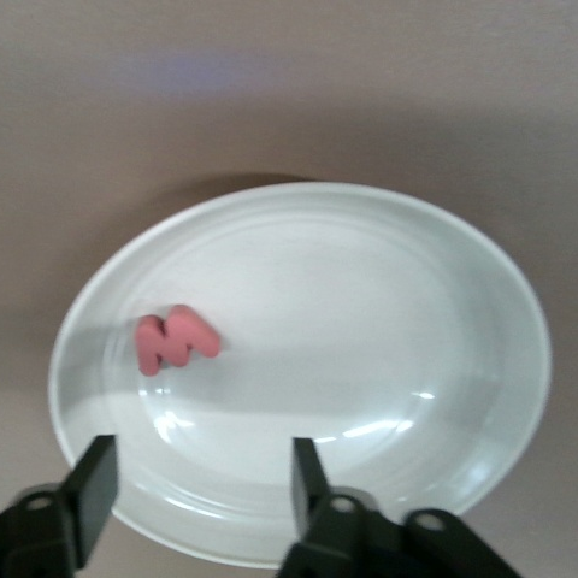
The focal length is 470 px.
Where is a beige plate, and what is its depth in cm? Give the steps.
Pixel: (391, 313)
Edges: (57, 438), (536, 298)
Span in pixels = √((536 − 57)² + (438 − 298)²) = 499 px
Actual span ≈ 19.1 cm
Distance from the camera = focal length × actual span / span in pixels = 470 × 19.1 / 499 = 18.0 cm
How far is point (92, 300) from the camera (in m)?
0.166
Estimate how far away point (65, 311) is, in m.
0.194
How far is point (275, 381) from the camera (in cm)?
20.5
